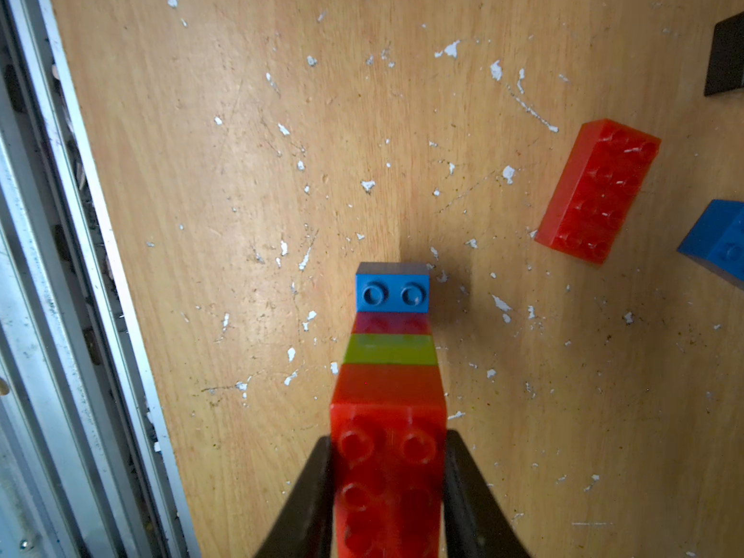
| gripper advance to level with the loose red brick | 0.101 metres |
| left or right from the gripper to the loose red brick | Right |
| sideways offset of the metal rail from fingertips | Left 0.212 metres |
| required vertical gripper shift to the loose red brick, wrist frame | Up 0.048 metres |
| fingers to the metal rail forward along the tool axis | 0.110 metres |
